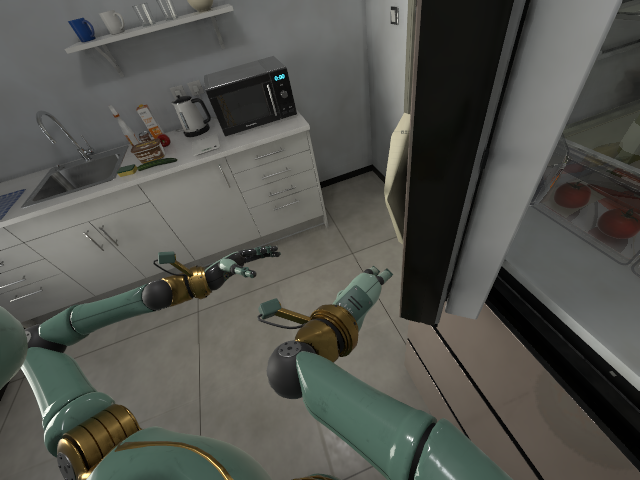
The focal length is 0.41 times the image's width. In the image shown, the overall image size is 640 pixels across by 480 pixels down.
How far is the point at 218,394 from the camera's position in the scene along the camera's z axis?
158.9cm

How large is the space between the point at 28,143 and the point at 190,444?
8.136 ft

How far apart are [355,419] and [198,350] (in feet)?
6.129

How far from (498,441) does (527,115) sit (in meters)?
0.883

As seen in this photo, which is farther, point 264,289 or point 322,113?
point 322,113

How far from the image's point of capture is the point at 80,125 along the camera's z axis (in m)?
1.873

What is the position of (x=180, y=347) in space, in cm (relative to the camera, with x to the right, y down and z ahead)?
(-91.5, 70.5, 183.8)

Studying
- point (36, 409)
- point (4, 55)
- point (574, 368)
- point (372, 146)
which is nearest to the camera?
point (574, 368)

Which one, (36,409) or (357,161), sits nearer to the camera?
(36,409)

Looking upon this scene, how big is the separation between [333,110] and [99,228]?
6.213ft

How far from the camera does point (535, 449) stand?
61.3 cm

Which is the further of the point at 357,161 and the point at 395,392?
the point at 357,161

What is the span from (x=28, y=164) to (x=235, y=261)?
233.6 centimetres

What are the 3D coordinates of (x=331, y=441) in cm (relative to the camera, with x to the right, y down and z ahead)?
(5.5, 96.8, 134.6)

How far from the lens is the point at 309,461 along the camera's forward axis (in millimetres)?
1307

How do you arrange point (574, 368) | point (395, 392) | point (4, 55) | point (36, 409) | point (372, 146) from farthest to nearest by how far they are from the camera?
point (372, 146) > point (36, 409) > point (4, 55) > point (395, 392) > point (574, 368)

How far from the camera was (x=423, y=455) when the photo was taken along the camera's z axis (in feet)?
0.586

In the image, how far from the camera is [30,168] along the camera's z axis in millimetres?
1938

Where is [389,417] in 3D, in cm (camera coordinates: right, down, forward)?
(5.1, 13.1, 20.7)

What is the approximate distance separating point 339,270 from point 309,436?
1.023 metres

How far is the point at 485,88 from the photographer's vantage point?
0.253 metres

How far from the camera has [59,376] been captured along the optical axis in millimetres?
437

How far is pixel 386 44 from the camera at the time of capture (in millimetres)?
1875
